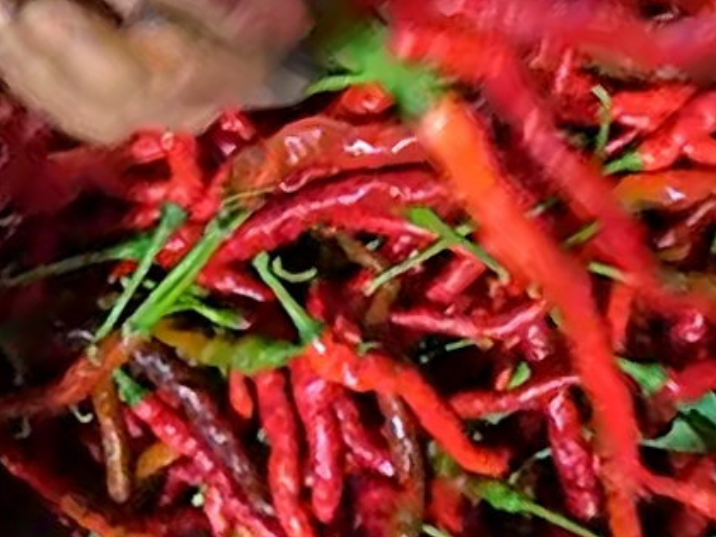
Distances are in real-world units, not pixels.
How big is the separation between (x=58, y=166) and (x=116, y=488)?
124mm

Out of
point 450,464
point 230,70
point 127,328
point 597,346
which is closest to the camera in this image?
point 230,70

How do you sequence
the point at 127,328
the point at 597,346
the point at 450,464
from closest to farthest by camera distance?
1. the point at 597,346
2. the point at 127,328
3. the point at 450,464

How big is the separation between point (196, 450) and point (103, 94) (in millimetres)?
188

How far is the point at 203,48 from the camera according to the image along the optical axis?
202 millimetres

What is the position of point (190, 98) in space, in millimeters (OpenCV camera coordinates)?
(-36, -37, 209)

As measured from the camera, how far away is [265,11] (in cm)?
20.5

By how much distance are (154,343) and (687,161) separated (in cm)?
20.6

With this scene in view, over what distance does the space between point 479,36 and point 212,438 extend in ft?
0.675

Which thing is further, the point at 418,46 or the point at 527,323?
the point at 527,323

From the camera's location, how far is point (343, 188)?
326 millimetres

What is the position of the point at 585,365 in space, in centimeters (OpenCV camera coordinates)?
(6.4, 2.7, 27.2)

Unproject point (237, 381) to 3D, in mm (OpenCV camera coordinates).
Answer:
(-47, 44, 381)

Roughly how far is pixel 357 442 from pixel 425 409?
0.094ft

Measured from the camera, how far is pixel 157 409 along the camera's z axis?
369 millimetres

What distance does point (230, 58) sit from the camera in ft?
0.672

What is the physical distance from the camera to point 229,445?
364 mm

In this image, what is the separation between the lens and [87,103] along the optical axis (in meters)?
0.217

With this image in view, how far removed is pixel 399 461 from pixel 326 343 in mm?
56

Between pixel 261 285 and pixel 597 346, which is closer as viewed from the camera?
pixel 597 346

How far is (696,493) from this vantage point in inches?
12.12

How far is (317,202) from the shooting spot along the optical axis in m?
0.327

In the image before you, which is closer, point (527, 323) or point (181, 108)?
point (181, 108)
